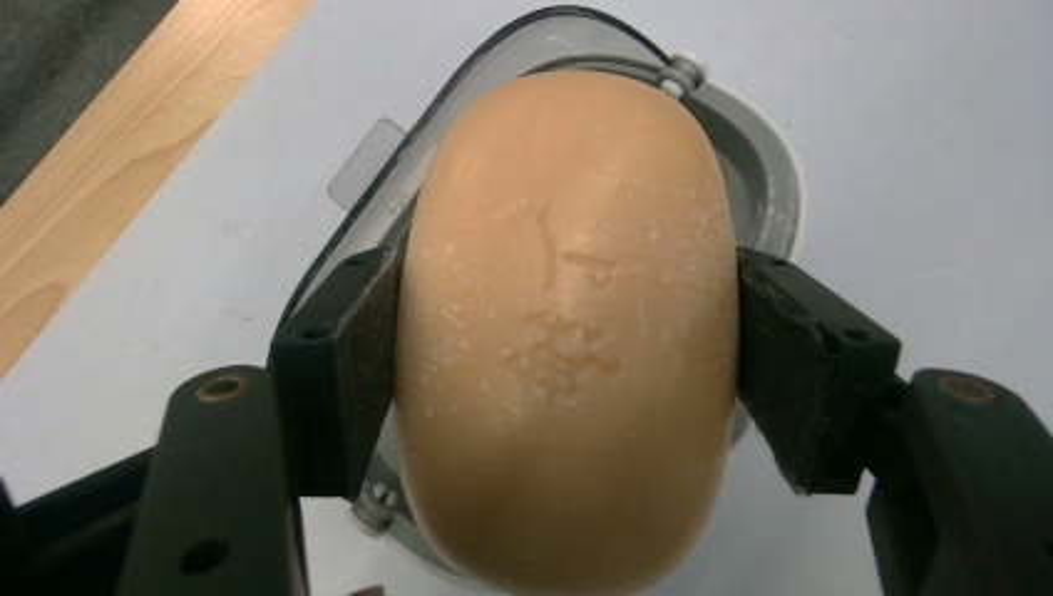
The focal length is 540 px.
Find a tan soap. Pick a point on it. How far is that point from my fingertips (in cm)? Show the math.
Where the fingertips would meet: pixel (550, 274), depth ≈ 10.8 cm
Tan soap: pixel (567, 346), depth ≈ 7.6 cm
Forward = object depth − fingertip depth = 7.6 − 10.8 = -3.2 cm
Right of the fingertips ≈ 0.1 cm
Down from the fingertips ≈ 1.1 cm
Straight-line distance = √(forward² + right² + down²) = √((-3.2)² + 0.1² + 1.1²) = 3.4 cm
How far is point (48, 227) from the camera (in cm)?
20.5
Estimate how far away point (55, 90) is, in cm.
86.4
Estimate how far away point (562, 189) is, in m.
0.081
